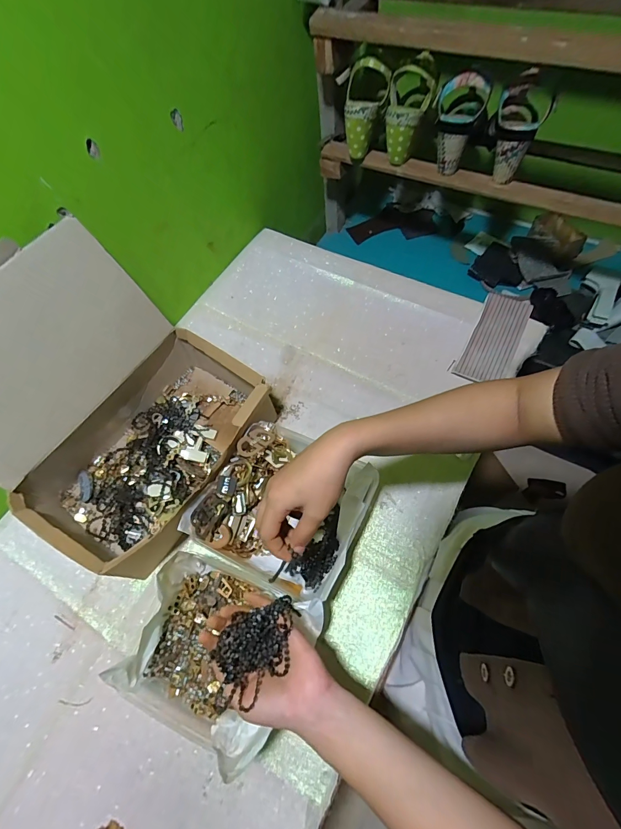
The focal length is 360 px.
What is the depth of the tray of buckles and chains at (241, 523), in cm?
50.1
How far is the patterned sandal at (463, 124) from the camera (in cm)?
63.1
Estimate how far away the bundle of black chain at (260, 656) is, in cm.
35.3
